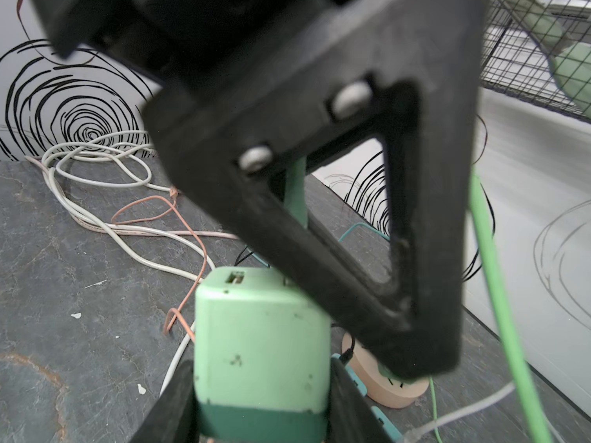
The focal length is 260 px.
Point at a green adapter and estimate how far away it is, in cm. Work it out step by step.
Location: (262, 353)
Endpoints: (194, 355), (329, 358)
Size in pixels = sqrt((329 - 194)^2 + (358 - 355)^2) = 135 px
True size: about 3.9 cm
Distance = focal length * true size / size in pixels = 260 * 3.9 / 135 = 7.5 cm
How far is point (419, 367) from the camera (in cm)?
6.5
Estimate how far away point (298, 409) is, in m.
0.075
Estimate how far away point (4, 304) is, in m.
0.298
